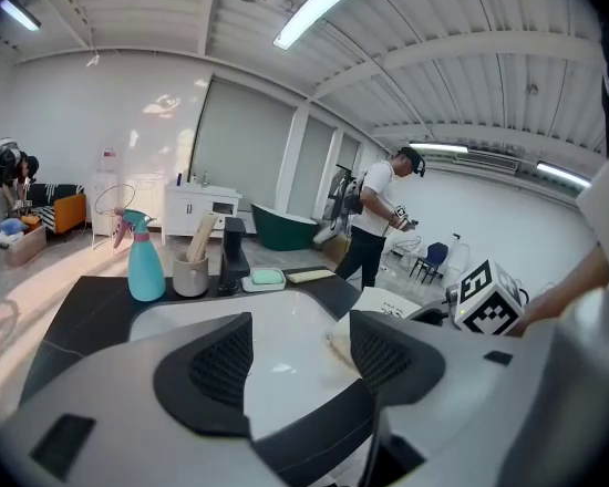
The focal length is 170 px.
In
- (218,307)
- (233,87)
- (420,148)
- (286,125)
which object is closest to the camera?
(218,307)

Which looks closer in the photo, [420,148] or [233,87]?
[233,87]

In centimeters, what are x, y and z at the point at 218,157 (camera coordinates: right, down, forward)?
(-133.6, -132.8, 222.1)

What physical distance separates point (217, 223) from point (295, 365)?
2.232 meters

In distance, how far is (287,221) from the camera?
2446mm

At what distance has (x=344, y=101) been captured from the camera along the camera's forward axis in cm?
239.8

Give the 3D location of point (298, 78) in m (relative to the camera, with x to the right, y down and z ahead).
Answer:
(-0.083, -2.660, 1.967)

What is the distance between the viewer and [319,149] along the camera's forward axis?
10.153 feet

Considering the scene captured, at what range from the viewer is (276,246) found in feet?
8.564

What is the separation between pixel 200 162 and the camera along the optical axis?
210.2 cm

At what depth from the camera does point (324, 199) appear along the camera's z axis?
3580mm

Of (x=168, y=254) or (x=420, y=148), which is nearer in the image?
(x=168, y=254)

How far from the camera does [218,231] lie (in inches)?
85.30

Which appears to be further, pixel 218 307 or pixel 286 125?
pixel 286 125

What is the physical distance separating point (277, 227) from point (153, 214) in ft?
6.203

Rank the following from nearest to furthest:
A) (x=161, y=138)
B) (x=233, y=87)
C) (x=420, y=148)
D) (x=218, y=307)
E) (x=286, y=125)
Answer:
(x=218, y=307)
(x=161, y=138)
(x=233, y=87)
(x=286, y=125)
(x=420, y=148)

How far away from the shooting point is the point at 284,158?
2775 millimetres

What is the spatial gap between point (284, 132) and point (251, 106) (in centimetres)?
71.1

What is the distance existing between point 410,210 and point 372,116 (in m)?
2.532

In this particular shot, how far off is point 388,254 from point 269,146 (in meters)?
3.736

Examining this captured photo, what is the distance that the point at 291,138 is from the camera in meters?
2.639

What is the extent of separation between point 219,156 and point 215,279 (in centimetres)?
256.4

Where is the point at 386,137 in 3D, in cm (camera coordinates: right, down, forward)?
(198.4, -249.2, 330.1)
